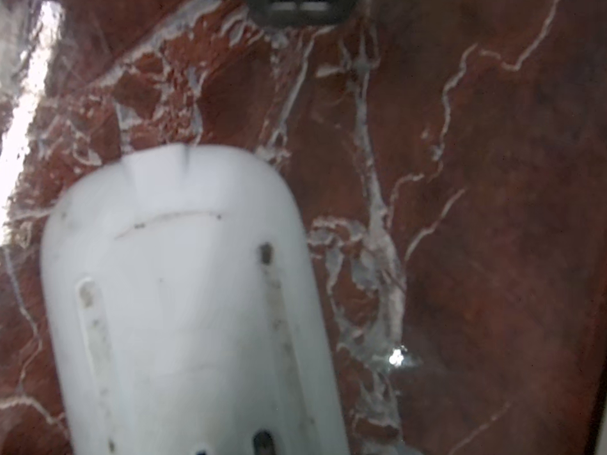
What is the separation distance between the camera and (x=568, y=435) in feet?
0.444

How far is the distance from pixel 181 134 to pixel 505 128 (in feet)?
0.286

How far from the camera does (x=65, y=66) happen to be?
0.305 feet

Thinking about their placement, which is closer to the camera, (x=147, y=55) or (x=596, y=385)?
(x=147, y=55)

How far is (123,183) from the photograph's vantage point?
0.073 metres

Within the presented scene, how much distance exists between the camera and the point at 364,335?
11.6 cm

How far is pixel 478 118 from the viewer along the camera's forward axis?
132mm

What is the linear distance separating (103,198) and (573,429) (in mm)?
133

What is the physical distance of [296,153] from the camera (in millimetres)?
113

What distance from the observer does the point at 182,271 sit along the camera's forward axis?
0.244 feet

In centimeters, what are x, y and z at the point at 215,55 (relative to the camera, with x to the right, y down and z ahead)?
(-2.2, -4.0, 10.7)

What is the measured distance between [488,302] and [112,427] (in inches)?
3.93

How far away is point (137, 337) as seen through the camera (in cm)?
7.2

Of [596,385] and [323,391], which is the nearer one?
[323,391]

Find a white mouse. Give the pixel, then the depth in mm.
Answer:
(199,310), 75 mm

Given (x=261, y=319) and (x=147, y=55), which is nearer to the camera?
(x=261, y=319)

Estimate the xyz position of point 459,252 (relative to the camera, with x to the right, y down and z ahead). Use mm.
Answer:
(38, 6, 127)

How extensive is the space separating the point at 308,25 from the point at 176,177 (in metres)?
0.032
